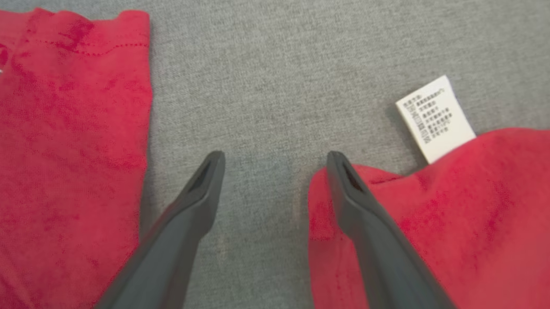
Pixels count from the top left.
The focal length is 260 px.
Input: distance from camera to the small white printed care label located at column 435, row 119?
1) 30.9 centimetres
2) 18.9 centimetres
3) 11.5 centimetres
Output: 3)
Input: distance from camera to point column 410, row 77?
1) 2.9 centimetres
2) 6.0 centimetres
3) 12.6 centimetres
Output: 3)
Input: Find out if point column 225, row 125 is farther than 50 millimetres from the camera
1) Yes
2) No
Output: 1)
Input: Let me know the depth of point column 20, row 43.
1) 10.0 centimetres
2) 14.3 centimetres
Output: 1)
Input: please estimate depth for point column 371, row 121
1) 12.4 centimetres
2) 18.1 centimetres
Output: 1)
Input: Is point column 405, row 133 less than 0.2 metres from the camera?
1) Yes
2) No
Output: 1)
